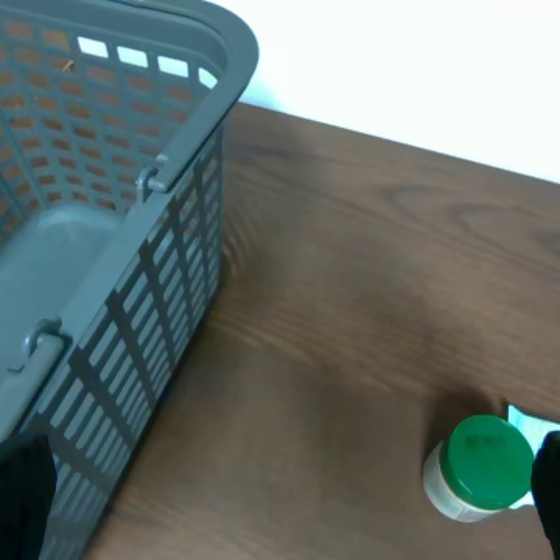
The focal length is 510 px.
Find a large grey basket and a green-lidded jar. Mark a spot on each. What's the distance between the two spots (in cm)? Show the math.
Large grey basket: pixel (8, 122), depth ≈ 46.2 cm
Green-lidded jar: pixel (478, 465), depth ≈ 37.3 cm
Offset in the image plane ≈ 49.0 cm
Depth offset = 46.2 - 37.3 = 8.9 cm
Distance = √(offset in the image plane² + depth offset²) = √(49.0² + 8.9²) = 49.8 cm
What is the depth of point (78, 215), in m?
0.56
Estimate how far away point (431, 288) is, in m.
0.56
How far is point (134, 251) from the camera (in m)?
0.24
